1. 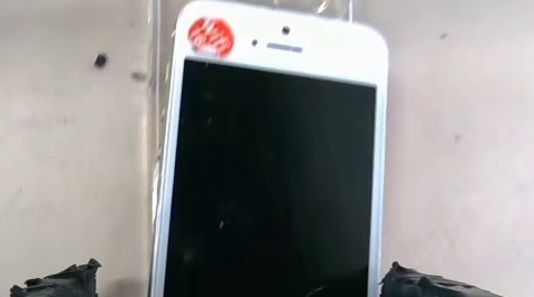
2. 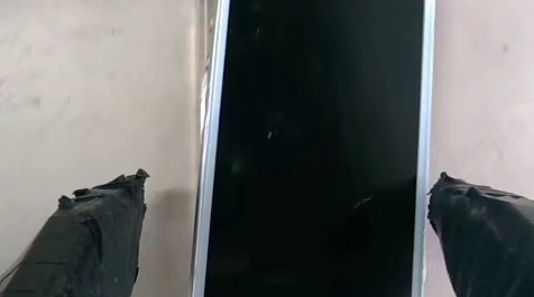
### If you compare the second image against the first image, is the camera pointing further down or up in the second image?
down

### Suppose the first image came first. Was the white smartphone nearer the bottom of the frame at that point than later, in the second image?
yes

